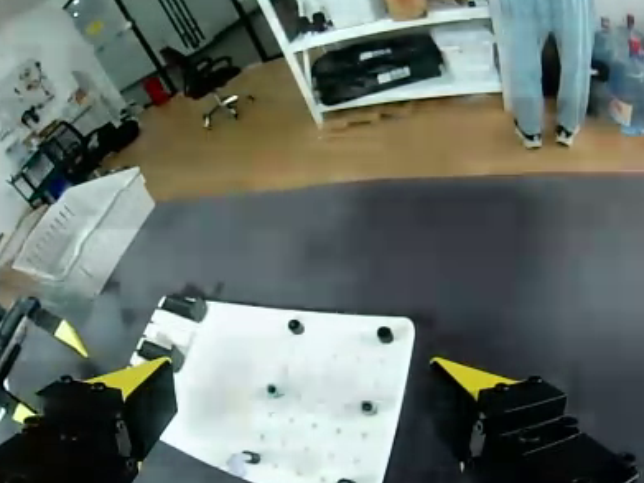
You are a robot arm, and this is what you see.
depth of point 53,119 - 316 cm.
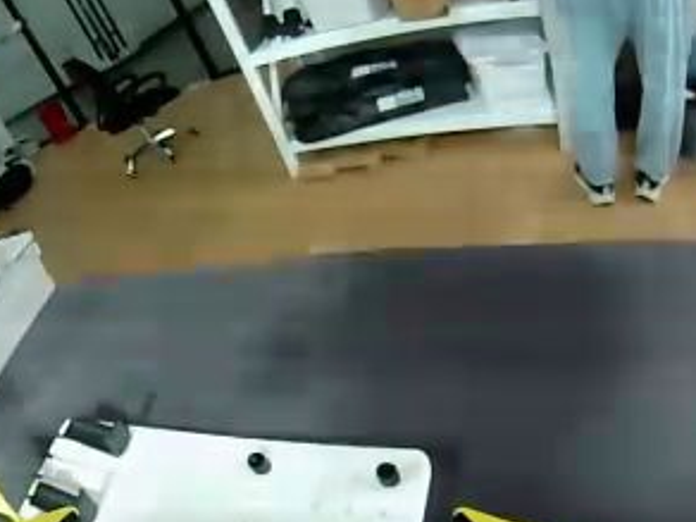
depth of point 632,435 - 24 cm.
